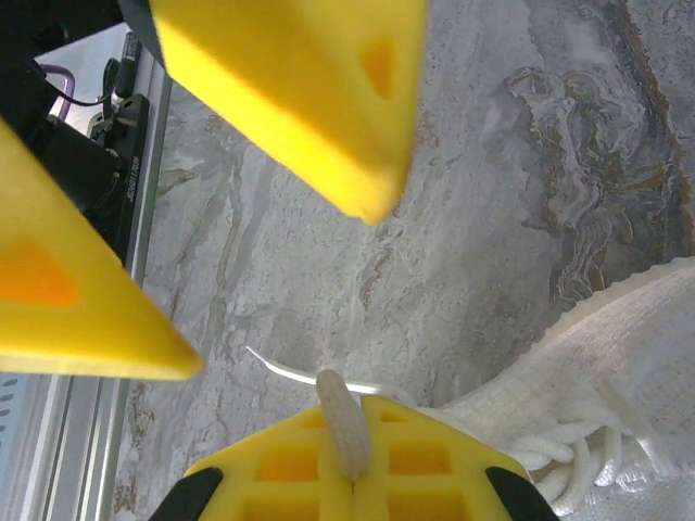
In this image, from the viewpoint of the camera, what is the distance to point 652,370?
0.442 feet

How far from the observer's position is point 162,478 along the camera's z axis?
0.768 feet

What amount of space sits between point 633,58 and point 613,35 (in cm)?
2.0

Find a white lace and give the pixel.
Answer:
(342, 421)

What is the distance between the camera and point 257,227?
278mm

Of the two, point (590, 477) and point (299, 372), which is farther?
point (299, 372)

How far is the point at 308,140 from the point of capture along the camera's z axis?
56mm

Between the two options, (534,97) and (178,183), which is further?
(178,183)

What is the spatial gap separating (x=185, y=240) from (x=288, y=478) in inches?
10.18

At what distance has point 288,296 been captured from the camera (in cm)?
24.7

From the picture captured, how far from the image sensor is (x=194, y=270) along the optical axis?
28.6 centimetres

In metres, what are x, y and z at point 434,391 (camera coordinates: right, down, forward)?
(0.039, 0.060, 0.194)

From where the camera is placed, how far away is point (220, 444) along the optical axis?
22.7cm

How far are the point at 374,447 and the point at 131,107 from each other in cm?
41.6

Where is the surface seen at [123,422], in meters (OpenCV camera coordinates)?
(-0.140, 0.101, 0.261)

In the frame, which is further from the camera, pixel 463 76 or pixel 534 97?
pixel 463 76

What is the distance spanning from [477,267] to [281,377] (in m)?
0.12

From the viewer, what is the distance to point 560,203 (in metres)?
0.20
